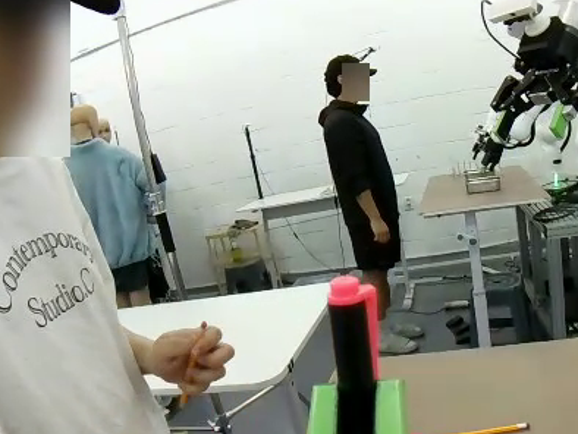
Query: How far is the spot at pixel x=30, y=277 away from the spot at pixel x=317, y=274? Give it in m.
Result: 4.110 m
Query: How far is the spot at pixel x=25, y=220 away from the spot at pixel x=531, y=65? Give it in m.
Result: 0.647 m
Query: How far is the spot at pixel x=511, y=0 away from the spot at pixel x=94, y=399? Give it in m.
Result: 0.721 m
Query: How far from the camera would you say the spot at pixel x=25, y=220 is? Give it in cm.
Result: 53.0 cm
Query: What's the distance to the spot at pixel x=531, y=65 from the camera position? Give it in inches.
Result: 25.3 in
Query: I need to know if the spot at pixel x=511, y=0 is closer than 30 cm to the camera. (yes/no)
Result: no
